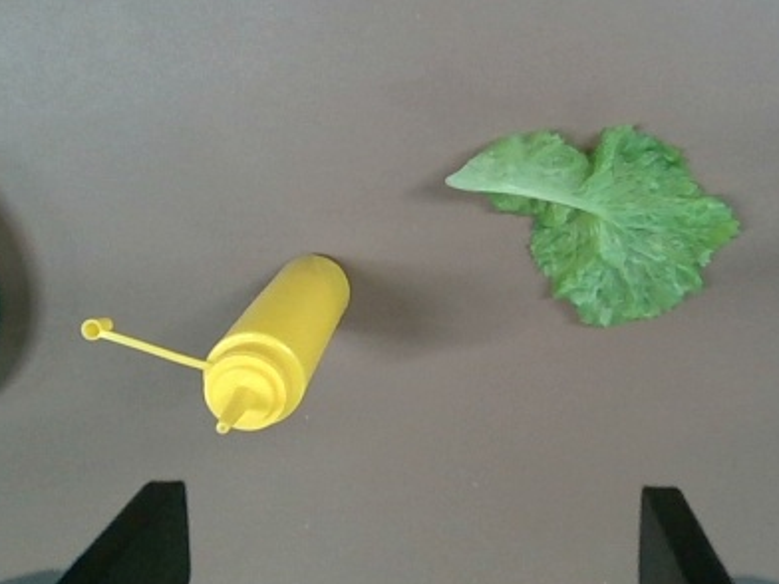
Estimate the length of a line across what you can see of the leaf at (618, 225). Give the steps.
Physical size ≈ 14.0 cm
Opposite edges: (530, 133), (686, 295)
Size in pixels = sqrt((686 - 530)^2 + (295 - 133)^2) = 225 px
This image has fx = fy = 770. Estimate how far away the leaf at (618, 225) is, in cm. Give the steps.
Depth = focal length * physical size / size in pixels = 770 * 14.0 / 225 = 47.9 cm
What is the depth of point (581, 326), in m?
0.49
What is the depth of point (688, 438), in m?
0.51
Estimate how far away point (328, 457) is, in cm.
51.9
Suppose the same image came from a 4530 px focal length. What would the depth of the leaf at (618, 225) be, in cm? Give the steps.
Depth = focal length * physical size / size in pixels = 4530 * 14.0 / 225 = 281.9 cm
